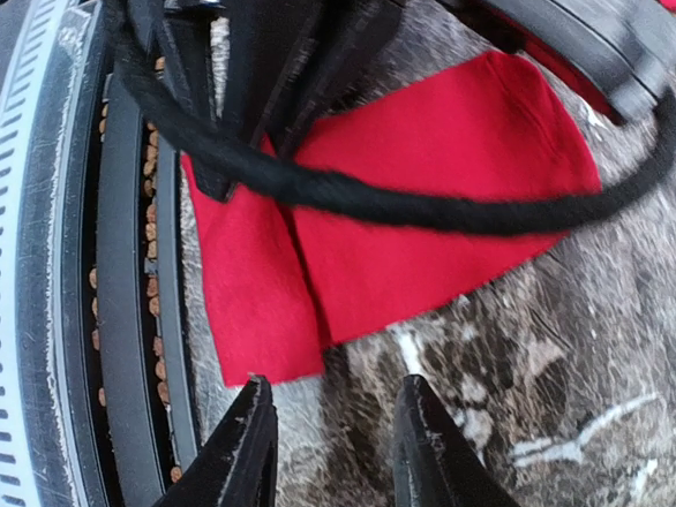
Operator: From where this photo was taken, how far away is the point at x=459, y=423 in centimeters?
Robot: 12.3cm.
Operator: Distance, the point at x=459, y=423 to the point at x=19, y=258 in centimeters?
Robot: 19.7cm.
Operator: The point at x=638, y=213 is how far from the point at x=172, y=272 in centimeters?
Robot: 19.1cm.
